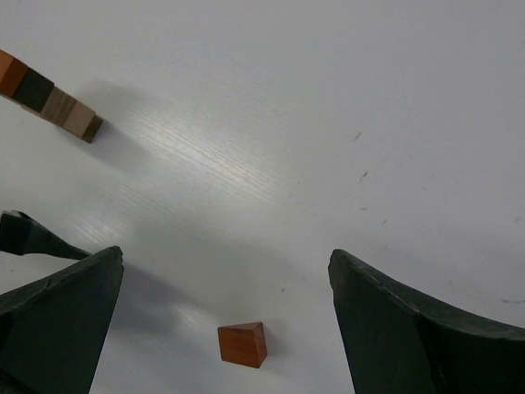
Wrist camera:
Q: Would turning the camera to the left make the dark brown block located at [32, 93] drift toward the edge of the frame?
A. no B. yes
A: A
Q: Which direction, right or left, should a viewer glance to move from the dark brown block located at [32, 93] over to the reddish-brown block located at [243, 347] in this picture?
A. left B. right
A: B
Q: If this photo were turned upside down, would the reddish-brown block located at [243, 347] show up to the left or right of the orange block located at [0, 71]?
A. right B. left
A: B
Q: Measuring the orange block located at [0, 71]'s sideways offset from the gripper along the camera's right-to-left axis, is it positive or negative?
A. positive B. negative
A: A
